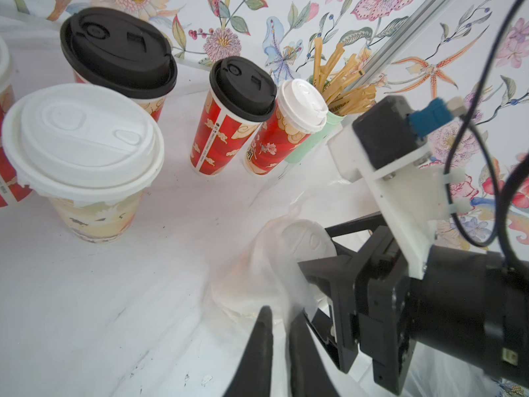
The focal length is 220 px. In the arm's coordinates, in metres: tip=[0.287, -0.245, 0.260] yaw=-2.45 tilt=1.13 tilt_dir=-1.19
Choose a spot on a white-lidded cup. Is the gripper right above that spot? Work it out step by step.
White-lidded cup: at (83, 141)
Where the gripper would land: (168, 336)
Error right in the picture ≈ -0.108 m
Error up in the picture ≈ 0.096 m
Picture right, in the arm's axes = (cos(yaw), sin(yaw)) = (cos(-2.45), sin(-2.45)) = (-0.770, -0.638)
Picture up, in the arm's axes = (-sin(yaw), cos(yaw)) = (0.638, -0.770)
Move = error right * picture right + error up * picture up = -0.108 * (-0.770, -0.638) + 0.096 * (0.638, -0.770) = (0.144, -0.005) m
Target = tip + move = (0.287, -0.245) + (0.144, -0.005) = (0.431, -0.250) m
Distance to move = sqrt(0.144^2 + (-0.005)^2) = 0.144 m
Lined up (within 0.02 m)? 0.144 >= 0.02, so no
